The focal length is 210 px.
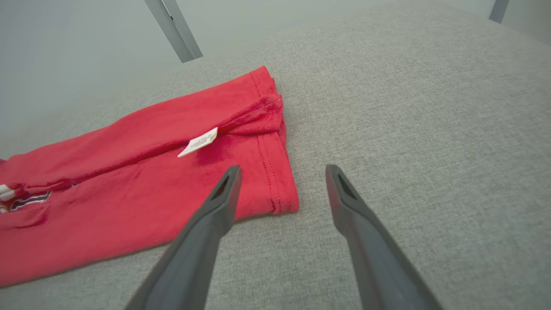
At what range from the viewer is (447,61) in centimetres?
20.0

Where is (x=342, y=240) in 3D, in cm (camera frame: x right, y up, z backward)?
(3.9, -5.1, -12.4)

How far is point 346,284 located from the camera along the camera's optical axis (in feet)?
0.369

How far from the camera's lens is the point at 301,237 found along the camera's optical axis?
131 mm

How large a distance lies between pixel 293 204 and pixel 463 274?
0.309 ft

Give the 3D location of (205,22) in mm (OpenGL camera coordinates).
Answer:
(-200, 372, -597)

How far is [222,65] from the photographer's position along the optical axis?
1.006 ft

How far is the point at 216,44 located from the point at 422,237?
698mm

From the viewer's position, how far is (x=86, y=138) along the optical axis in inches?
9.25

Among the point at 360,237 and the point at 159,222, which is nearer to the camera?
the point at 360,237

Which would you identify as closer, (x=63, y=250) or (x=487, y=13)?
(x=63, y=250)

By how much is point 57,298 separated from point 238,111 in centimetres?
19.3

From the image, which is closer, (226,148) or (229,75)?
(226,148)

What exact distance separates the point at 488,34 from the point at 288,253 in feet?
1.012

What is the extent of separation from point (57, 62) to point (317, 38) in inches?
32.54

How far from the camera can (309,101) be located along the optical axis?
0.204 m

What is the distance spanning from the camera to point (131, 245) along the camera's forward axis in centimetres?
14.9

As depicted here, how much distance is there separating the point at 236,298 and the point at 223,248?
0.098 ft

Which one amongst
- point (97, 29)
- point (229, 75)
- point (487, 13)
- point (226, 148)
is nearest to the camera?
point (226, 148)

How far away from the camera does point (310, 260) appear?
12.3 cm

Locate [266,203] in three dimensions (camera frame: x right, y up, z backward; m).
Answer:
(-0.006, -0.032, -0.139)

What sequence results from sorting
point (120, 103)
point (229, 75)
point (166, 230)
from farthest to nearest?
1. point (120, 103)
2. point (229, 75)
3. point (166, 230)

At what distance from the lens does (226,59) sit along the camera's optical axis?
323mm
